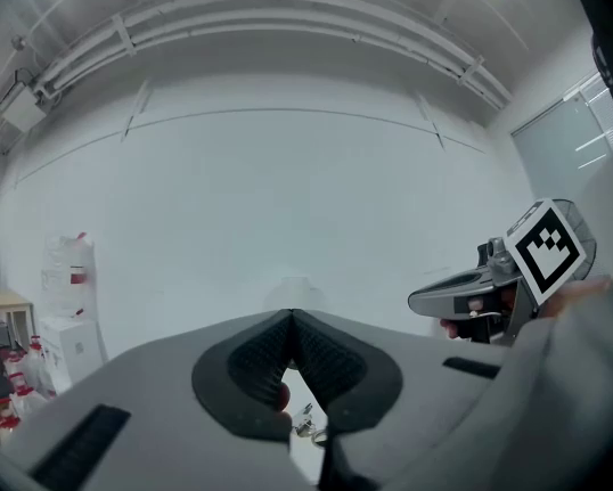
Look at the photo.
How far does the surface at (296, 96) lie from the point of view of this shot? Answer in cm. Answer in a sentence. Relative to the camera, the surface at (296, 96) sits at a depth of 92 centimetres.
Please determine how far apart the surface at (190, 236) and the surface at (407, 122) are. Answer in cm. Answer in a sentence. Measured point to point, the surface at (190, 236) and the surface at (407, 122) are 169 centimetres apart.
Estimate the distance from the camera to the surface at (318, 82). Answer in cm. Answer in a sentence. The depth of the surface at (318, 82) is 97 centimetres.
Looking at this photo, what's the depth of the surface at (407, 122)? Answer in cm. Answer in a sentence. The distance between the camera and the surface at (407, 122) comes out to 106 centimetres.
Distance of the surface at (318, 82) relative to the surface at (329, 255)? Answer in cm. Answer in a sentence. A straight line from the surface at (329, 255) to the surface at (318, 82) would be 128 centimetres long.
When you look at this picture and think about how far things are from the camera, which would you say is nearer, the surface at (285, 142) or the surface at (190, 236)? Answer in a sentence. Measured from the camera, the closer of the surface at (285, 142) and the surface at (190, 236) is the surface at (190, 236).
